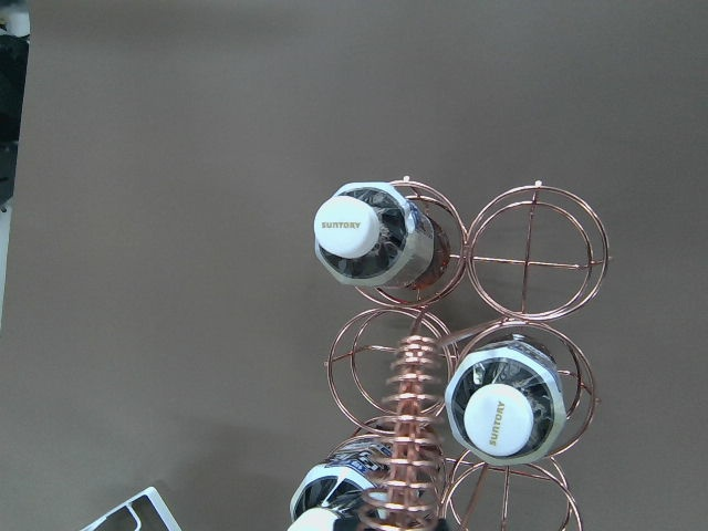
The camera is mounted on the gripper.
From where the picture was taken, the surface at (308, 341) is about 49 cm away.
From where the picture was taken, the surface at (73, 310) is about 51 cm away.
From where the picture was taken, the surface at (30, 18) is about 50 cm away.
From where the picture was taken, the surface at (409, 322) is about 47 cm away.
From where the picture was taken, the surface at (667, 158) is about 44 cm away.
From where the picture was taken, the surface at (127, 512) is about 51 cm away.
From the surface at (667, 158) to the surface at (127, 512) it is 60 cm.
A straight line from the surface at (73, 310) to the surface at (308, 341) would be 24 cm long.
